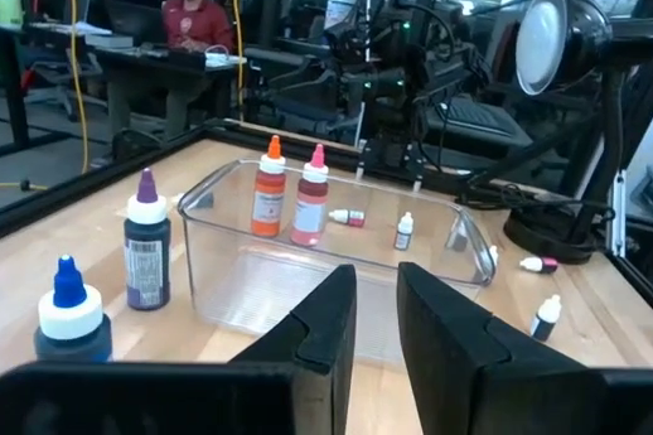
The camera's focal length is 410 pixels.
> If the small bottle near column 270, row 178 were moved halfway toward the white cap near column 68, row 323, would it then be left of the white cap near column 68, row 323 in the camera's view?
No.
> If x increases rightward in the image, is the image x of the white cap near column 68, row 323 minus the image x of the small bottle near column 270, row 178 positive or negative?
Negative.
